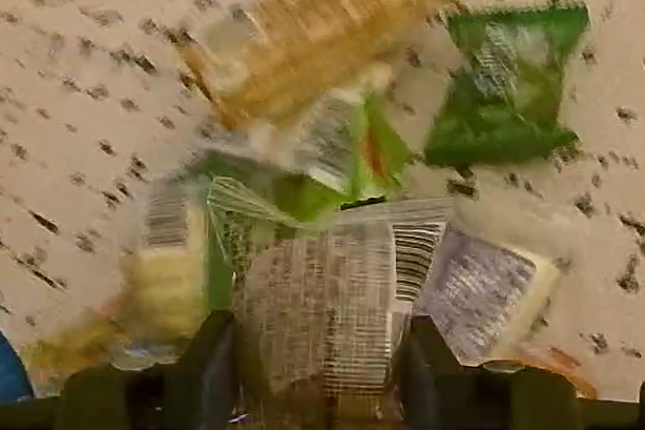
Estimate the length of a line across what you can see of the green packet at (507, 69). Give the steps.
Real size ≈ 5.3 cm
Edge pixels: (498, 166), (513, 8)
Size in the image = √((513 − 498)² + (166 − 8)²) = 159 px
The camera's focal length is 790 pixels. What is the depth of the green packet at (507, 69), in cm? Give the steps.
Distance from the camera = focal length × real size ÷ size in the image = 790 × 5.3 ÷ 159 = 26.3 cm
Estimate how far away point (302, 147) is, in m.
0.26
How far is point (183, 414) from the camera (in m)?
0.09
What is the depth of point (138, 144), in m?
0.32
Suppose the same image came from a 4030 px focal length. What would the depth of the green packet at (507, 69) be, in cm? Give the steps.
Distance from the camera = focal length × real size ÷ size in the image = 4030 × 5.3 ÷ 159 = 134.3 cm
